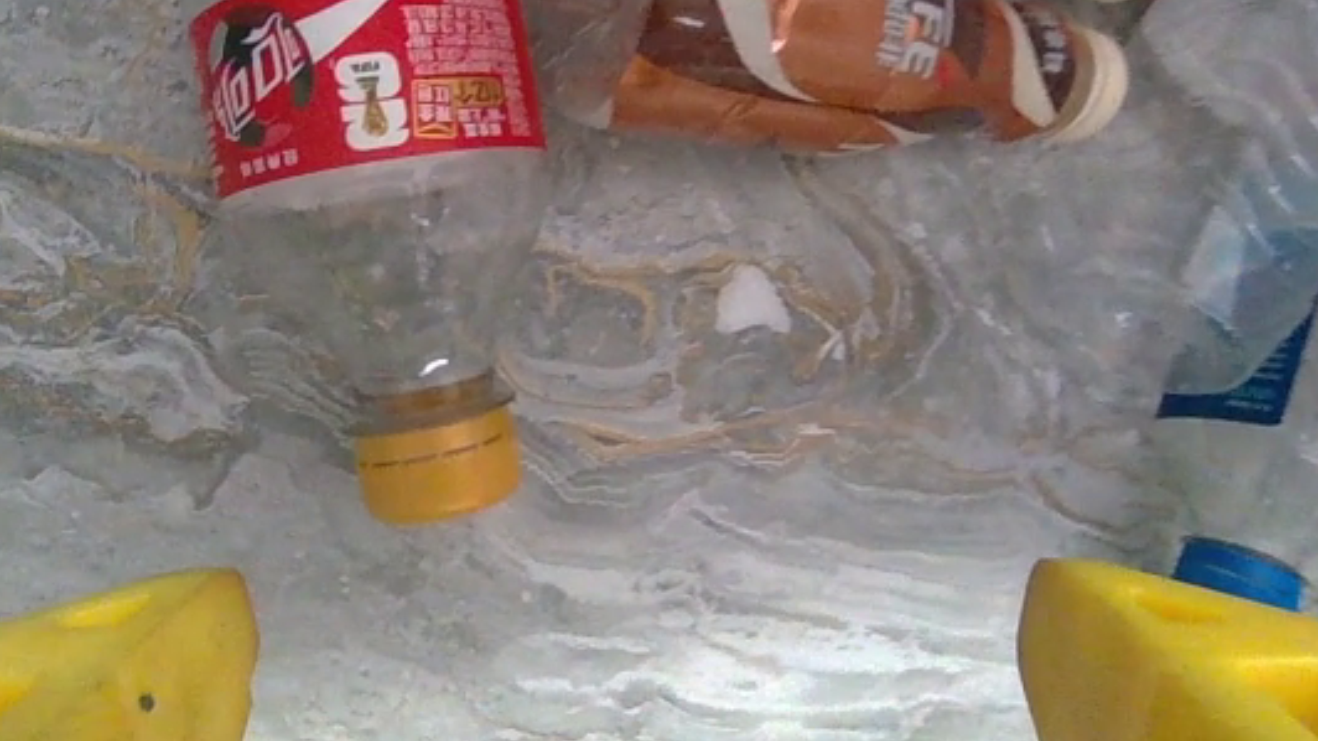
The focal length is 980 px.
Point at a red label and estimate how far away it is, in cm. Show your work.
Position in the image: (377, 63)
Edges: (202, 96), (525, 45)
Apparent size = √((525 - 202)² + (96 - 45)²) = 327 px
Physical size ≈ 5.6 cm
Depth = focal length × physical size / apparent size = 980 × 5.6 / 327 = 16.8 cm
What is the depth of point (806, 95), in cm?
19.7
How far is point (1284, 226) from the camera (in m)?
0.290
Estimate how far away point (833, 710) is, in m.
0.249
